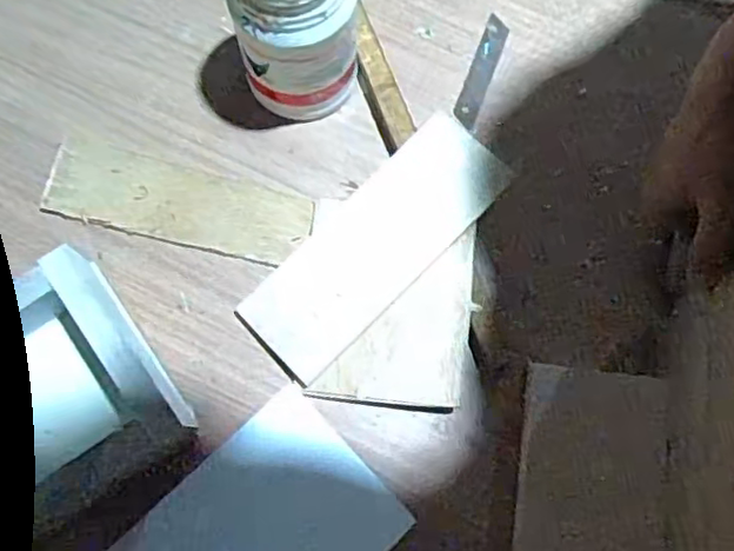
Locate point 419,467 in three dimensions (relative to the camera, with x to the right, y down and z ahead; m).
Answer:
(0.034, 0.125, 0.463)

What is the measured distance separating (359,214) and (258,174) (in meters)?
0.080

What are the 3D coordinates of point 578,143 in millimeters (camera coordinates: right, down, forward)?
(151, -95, 507)

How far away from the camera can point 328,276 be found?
47.3cm

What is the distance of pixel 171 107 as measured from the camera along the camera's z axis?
0.508 metres

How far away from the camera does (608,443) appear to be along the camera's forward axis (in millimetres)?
463

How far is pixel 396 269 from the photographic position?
1.544ft

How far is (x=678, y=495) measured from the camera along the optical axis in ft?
1.451

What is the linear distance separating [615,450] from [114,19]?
18.40 inches

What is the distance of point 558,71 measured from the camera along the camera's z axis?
529mm

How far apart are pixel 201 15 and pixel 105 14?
0.072 metres

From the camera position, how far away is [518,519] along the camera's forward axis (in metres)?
0.451

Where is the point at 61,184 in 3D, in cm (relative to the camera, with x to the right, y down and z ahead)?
(-21.0, -6.3, 48.8)

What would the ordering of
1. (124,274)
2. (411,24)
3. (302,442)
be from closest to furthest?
1. (302,442)
2. (124,274)
3. (411,24)

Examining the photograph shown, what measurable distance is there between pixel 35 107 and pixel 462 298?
326 mm

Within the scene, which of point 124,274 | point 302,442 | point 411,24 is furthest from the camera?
point 411,24

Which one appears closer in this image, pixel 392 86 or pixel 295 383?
pixel 295 383

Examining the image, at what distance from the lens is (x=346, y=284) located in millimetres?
470

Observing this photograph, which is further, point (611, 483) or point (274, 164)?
point (274, 164)

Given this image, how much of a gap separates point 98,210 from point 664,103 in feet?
1.326

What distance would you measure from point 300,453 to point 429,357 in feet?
0.338

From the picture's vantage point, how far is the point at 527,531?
0.446 m

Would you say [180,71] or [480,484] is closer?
[480,484]
